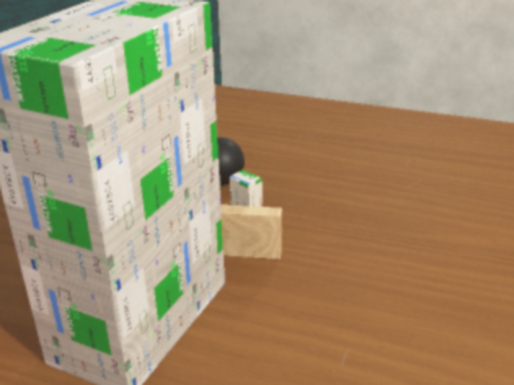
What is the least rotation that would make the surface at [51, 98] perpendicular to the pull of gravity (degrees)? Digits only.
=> 90
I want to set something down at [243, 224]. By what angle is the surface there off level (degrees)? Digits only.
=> 90
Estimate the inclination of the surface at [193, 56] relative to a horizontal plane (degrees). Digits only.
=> 90
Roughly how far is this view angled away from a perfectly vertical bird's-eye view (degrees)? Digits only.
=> 59
